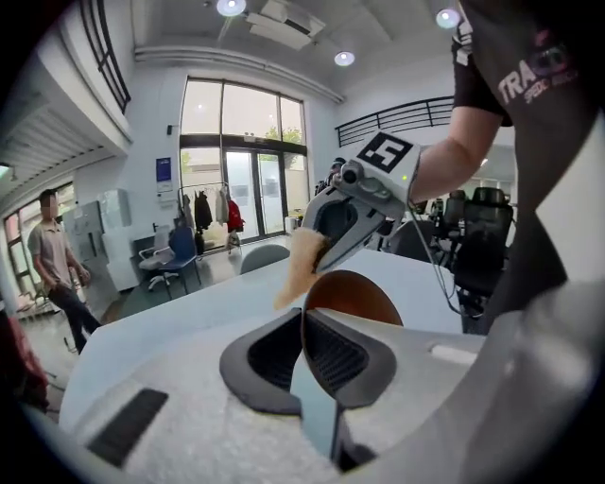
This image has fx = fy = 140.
The depth of the spot at (367, 198) is 16 cm.
The z-distance from the camera to the spot at (334, 128) is 440 cm.
In this image, the depth of the spot at (318, 180) is roughly 431 cm.
